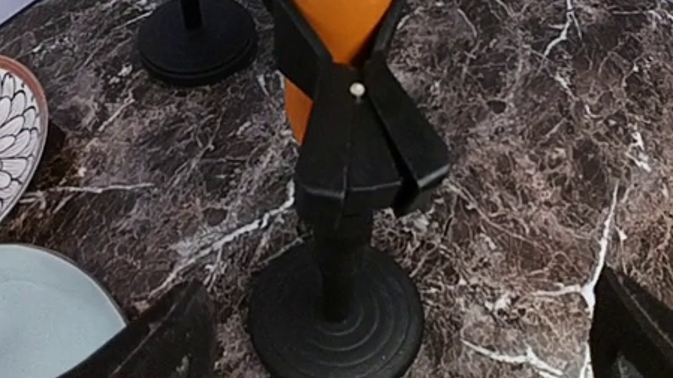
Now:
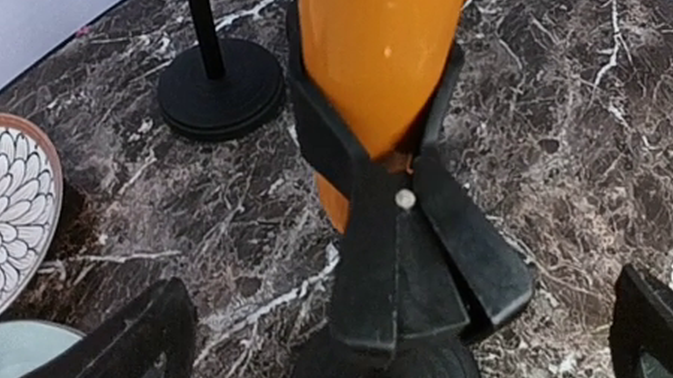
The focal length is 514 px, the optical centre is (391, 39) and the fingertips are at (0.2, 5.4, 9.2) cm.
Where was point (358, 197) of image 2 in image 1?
[321, 86]
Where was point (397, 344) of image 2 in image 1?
[345, 195]
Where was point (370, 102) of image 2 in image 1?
[335, 19]
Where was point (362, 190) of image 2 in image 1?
[325, 80]
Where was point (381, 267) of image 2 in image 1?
[336, 136]
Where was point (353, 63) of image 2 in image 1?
out of view
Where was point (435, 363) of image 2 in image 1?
[381, 289]
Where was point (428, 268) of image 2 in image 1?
[371, 140]
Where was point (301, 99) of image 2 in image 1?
[282, 12]
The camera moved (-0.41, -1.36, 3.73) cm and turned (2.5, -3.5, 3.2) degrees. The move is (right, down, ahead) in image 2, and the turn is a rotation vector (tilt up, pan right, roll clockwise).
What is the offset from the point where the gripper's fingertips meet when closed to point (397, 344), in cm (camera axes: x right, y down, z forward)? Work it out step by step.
In image 1: (345, 195)
Lens distortion: too large to triangulate
Estimated depth ≈ 8.0 cm
Right of the camera ≈ 0.1 cm
Down from the camera ≈ 5.4 cm
Offset = (right, down, depth) - fingertips = (0.1, 5.4, 8.0) - (0.2, 5.4, 9.2) = (-0.1, 0.0, -1.2) cm
If I closed now, would that point be between the fingertips? yes
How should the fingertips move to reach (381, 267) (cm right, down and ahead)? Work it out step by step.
In image 1: (336, 136)
Lens distortion: too large to triangulate
Estimated depth ≈ 8.8 cm
Right of the camera ≈ -0.2 cm
Down from the camera ≈ 4.2 cm
Offset = (right, down, depth) - fingertips = (-0.2, 4.2, 8.8) - (0.2, 5.4, 9.2) = (-0.4, -1.2, -0.4) cm
If I closed now, would that point be between the fingertips? maybe
